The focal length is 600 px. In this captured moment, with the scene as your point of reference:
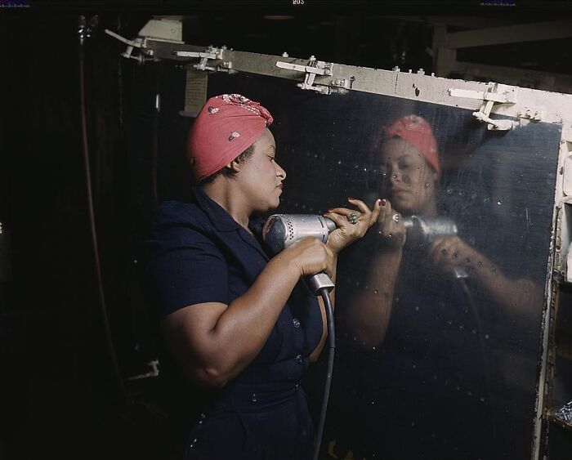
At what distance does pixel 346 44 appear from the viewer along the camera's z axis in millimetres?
3291

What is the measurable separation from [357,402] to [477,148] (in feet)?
2.97

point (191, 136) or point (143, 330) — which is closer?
point (191, 136)

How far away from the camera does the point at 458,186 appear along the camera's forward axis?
1578 mm

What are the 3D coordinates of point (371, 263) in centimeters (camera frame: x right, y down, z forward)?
(26, 10, 185)

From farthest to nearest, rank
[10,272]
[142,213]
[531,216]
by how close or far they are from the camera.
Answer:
1. [10,272]
2. [142,213]
3. [531,216]

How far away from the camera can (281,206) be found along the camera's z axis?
214 cm

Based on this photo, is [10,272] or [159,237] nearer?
[159,237]

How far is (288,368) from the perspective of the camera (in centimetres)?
175

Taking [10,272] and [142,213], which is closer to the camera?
[142,213]

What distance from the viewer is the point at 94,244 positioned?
3074 millimetres

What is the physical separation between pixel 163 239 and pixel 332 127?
0.64m

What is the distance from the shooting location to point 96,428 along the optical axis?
315 centimetres

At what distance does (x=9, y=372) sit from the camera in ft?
11.8

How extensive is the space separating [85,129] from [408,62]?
5.80ft

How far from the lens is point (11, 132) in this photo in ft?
11.7

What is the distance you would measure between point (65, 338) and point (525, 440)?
307 cm

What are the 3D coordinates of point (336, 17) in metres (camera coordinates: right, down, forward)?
(0.28, -1.20, 3.39)

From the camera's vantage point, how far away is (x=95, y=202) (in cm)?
358

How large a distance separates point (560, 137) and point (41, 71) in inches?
117

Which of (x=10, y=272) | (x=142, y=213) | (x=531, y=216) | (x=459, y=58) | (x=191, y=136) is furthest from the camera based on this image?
(x=459, y=58)

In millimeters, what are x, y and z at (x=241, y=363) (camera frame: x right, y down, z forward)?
(-117, 353, 1581)

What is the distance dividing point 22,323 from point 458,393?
3052 mm
